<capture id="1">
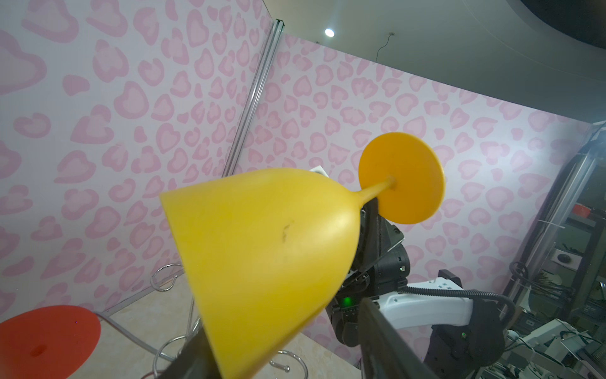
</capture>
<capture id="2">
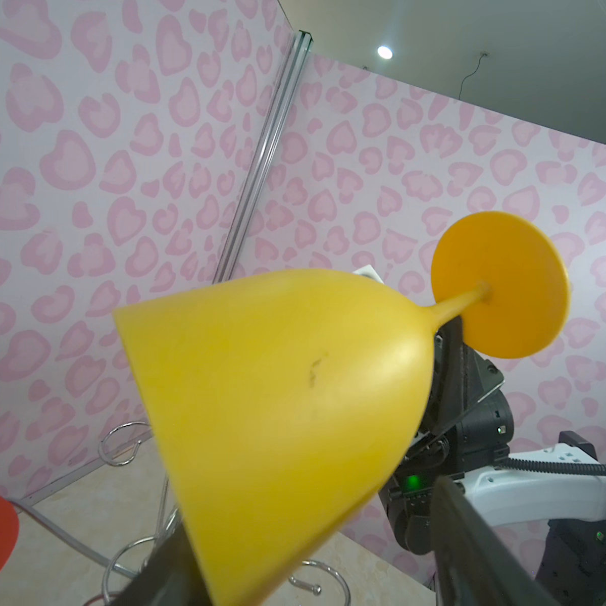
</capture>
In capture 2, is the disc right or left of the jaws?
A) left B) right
B

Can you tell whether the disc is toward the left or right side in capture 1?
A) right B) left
A

